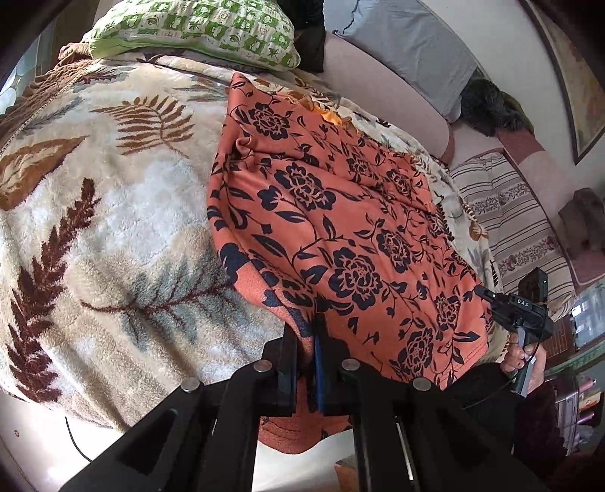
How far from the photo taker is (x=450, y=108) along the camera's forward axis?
0.69m

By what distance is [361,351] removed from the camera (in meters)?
0.20

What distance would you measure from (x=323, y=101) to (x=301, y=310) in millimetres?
593

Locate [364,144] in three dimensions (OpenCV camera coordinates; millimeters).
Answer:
(124, -230, 407)

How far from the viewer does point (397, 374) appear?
215 millimetres

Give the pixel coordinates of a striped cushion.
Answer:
(510, 211)

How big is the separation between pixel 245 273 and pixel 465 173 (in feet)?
3.38

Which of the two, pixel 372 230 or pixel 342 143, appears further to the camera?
pixel 342 143

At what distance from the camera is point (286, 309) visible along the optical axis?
105mm

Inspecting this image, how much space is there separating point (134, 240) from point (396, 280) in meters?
0.28

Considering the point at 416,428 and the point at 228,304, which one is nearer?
the point at 416,428

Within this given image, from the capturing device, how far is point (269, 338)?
16.9 cm

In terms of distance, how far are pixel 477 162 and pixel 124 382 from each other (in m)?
1.20

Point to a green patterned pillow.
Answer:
(197, 27)

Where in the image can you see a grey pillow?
[408, 49]

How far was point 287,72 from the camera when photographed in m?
0.47

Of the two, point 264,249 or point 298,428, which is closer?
point 298,428

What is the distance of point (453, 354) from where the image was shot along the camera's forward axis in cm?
27.7

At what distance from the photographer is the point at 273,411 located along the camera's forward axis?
0.206 feet

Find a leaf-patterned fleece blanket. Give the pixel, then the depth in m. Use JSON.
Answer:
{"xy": [113, 226], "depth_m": 0.136}

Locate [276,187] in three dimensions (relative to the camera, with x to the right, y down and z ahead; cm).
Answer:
(-2.6, -7.4, 22.7)
